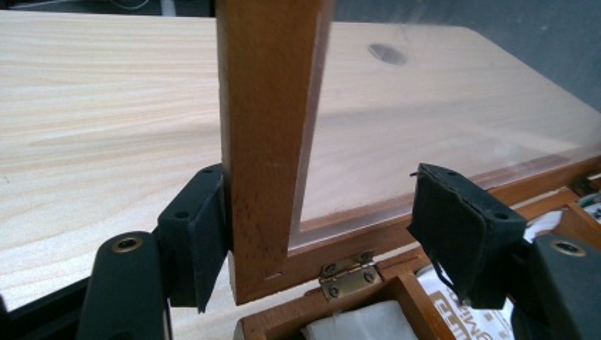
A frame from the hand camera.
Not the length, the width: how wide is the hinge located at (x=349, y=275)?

1.2 cm

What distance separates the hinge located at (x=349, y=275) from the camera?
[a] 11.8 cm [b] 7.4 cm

[a]

